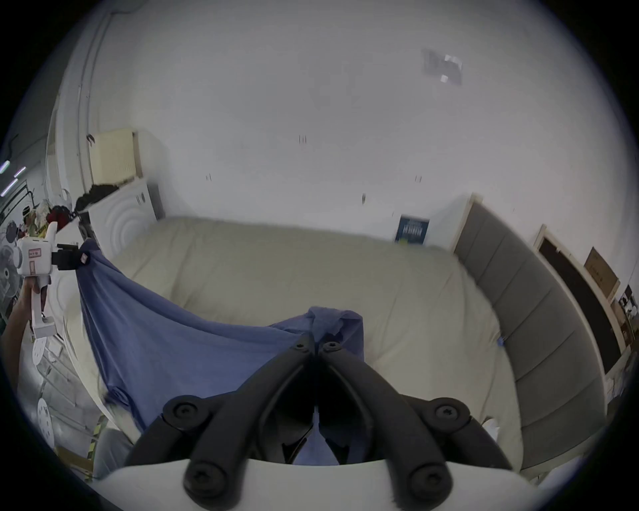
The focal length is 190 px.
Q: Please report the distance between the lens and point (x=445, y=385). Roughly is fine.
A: 35 cm
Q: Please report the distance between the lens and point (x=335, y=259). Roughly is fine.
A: 81 cm
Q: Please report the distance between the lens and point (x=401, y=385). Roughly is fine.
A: 37 cm
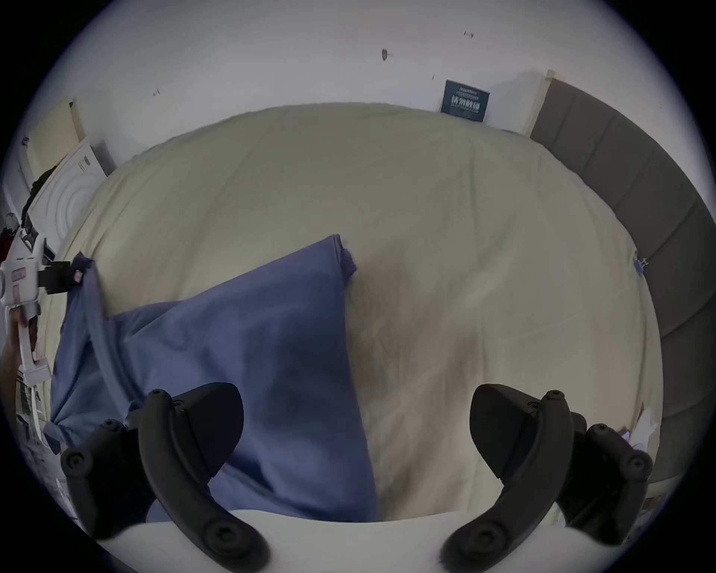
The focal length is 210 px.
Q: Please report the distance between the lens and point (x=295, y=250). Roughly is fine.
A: 16 cm
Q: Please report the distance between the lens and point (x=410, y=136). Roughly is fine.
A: 30 cm
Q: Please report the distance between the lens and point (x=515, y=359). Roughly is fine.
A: 12 cm
